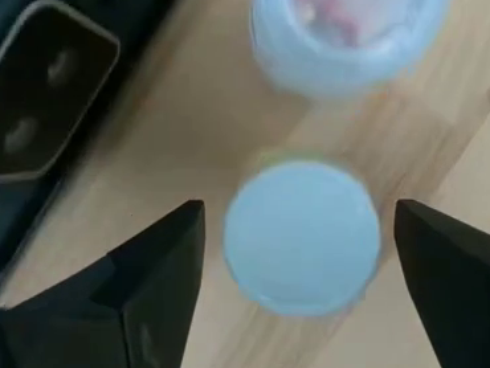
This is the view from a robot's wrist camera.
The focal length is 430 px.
How much is the width of the bottle (meters)? Tell me briefly.
Answer:
0.027 m wide.
Tell me the distance from the viewpoint to the bottle. Give it in meters. Tell me briefly.
Answer:
About 0.074 m.
